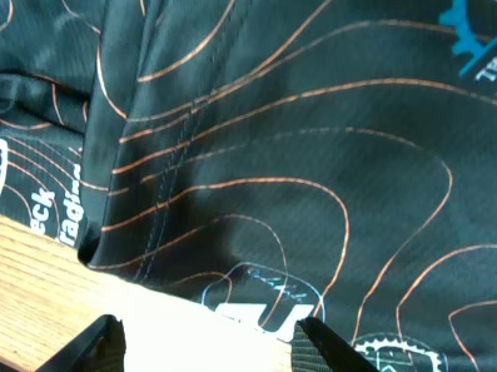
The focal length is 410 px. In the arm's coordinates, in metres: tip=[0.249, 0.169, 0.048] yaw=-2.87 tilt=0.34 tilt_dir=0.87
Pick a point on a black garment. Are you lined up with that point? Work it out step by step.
Black garment: pixel (342, 170)
Going straight down, the gripper lands at: (250, 210)
Offset right in the image ~ 0.025 m
Offset up in the image ~ 0.020 m
Image right, in the arm's axes = (cos(yaw), sin(yaw)) = (cos(-2.87), sin(-2.87)) = (-0.963, -0.268)
Image up, in the arm's axes = (-sin(yaw), cos(yaw)) = (0.268, -0.963)
Move = offset right * image right + offset up * image up = 0.025 * (-0.963, -0.268) + 0.020 * (0.268, -0.963) = (-0.019, -0.026) m
New position = tip + move = (0.249, 0.169) + (-0.019, -0.026) = (0.230, 0.143) m
Distance to move = sqrt((-0.019)**2 + (-0.026)**2) = 0.032 m
Lined up (within 0.02 m)? 0.032 >= 0.02, so no
